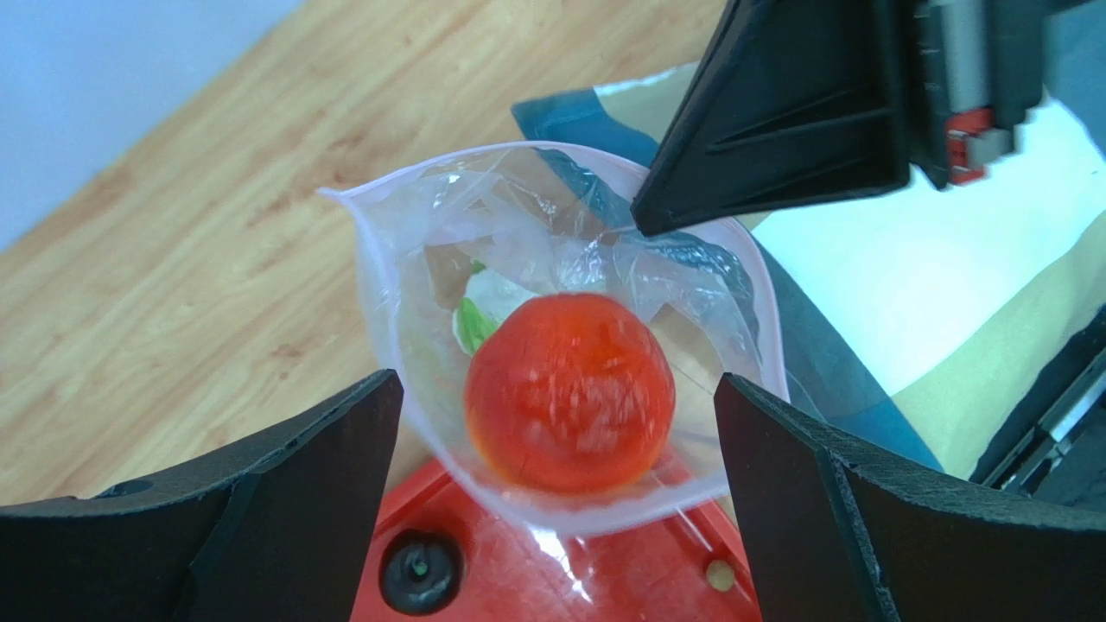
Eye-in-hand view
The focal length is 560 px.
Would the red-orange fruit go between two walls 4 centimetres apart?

No.

